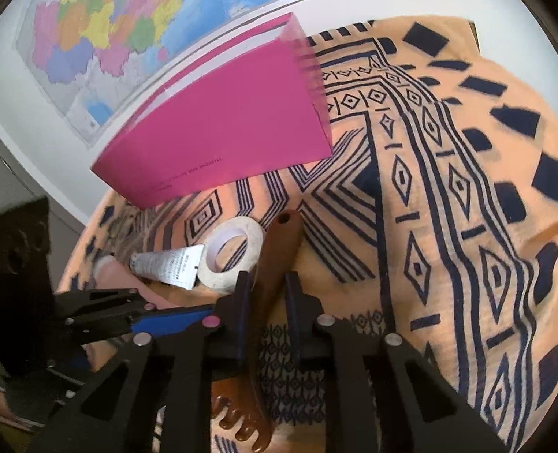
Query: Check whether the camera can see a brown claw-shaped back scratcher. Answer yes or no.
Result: Yes.
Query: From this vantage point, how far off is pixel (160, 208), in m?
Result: 0.267
